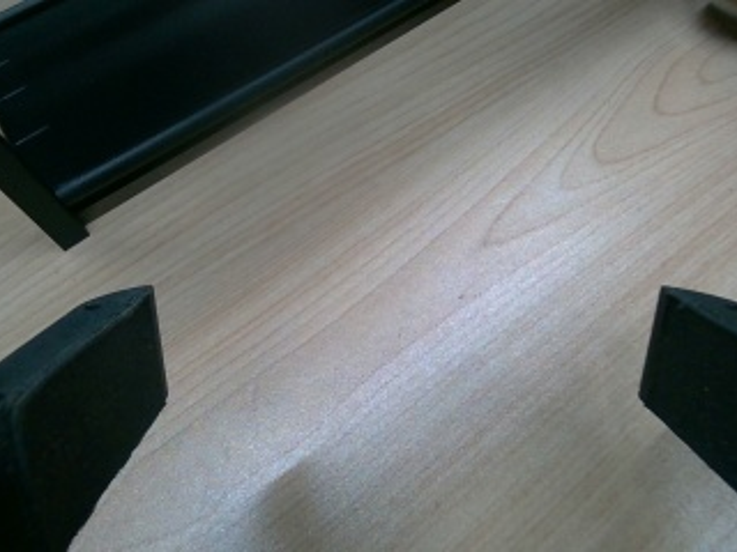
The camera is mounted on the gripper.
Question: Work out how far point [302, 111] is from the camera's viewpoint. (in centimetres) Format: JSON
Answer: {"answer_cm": 25.8}

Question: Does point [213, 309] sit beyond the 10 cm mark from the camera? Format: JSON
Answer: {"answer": true}

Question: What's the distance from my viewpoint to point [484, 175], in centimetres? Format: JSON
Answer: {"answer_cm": 20.7}

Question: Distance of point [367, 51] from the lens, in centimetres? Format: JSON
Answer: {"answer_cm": 28.4}

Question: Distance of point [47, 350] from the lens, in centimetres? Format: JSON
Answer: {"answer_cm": 7.0}

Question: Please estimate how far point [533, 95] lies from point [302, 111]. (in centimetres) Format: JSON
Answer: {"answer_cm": 11.3}

